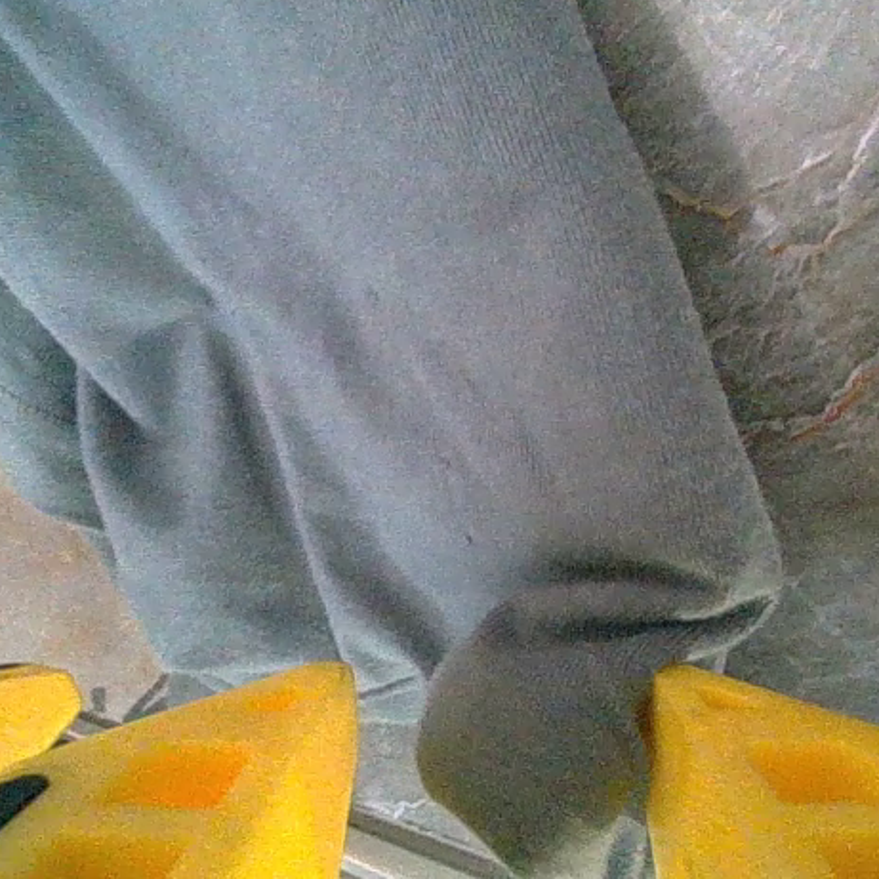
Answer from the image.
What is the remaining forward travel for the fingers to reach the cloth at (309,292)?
4.9 centimetres
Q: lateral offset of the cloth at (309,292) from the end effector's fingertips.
left by 3.0 centimetres
